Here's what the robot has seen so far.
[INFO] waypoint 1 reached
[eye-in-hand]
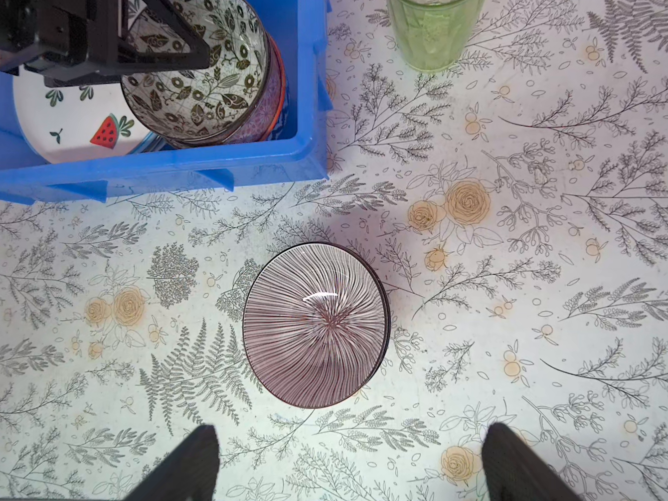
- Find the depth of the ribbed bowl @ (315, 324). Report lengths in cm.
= 29.6
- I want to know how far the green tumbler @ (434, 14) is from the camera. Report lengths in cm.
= 23.6
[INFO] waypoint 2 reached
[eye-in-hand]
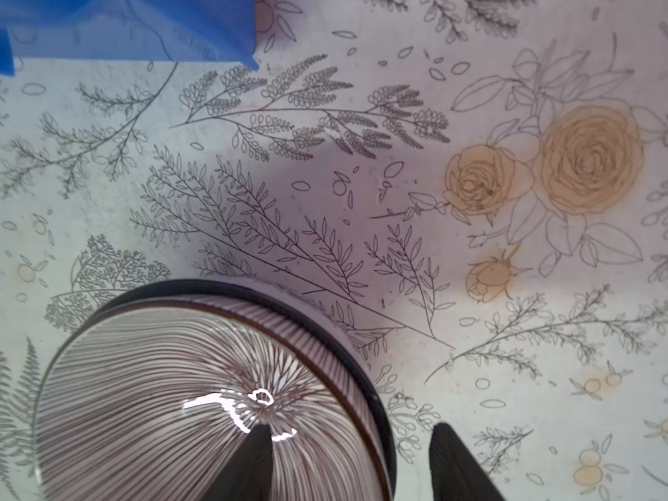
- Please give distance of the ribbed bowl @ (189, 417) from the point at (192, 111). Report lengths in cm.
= 11.7
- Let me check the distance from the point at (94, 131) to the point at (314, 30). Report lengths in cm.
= 10.5
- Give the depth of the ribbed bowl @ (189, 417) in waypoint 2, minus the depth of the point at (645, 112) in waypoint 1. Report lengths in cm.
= -13.7
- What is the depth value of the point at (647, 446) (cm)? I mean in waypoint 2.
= 14.8
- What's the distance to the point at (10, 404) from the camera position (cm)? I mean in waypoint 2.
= 20.1
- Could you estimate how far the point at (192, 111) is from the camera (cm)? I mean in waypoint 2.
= 14.5
